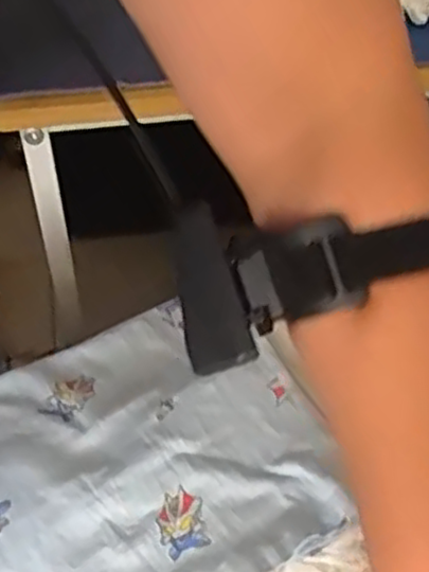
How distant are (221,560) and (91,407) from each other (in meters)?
0.110

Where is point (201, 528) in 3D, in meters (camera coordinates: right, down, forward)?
(-0.007, 0.124, 0.374)

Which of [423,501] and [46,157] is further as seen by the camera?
[46,157]

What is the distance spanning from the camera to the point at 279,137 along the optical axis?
272 millimetres

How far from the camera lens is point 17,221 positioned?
0.646 m

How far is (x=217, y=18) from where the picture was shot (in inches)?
10.00

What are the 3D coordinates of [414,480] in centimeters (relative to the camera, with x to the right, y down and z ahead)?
(7.7, 7.5, 28.1)

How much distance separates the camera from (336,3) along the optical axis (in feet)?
0.835

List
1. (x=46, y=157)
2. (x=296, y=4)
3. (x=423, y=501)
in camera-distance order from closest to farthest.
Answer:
(x=296, y=4) → (x=423, y=501) → (x=46, y=157)

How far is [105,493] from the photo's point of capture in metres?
0.373

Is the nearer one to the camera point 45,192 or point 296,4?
point 296,4

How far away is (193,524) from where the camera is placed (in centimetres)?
37.5

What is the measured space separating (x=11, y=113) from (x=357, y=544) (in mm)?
348

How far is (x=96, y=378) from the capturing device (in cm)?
42.6

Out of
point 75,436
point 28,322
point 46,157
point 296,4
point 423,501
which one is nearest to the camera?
point 296,4

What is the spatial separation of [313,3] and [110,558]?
10.39 inches

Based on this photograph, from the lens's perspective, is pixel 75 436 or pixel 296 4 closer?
pixel 296 4

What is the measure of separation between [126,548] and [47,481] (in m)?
0.053

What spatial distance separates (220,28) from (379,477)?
0.570 ft

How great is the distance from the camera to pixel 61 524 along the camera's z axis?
0.364 metres

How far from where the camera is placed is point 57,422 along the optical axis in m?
0.403

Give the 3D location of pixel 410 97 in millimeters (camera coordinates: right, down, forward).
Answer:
(72, -68, 276)
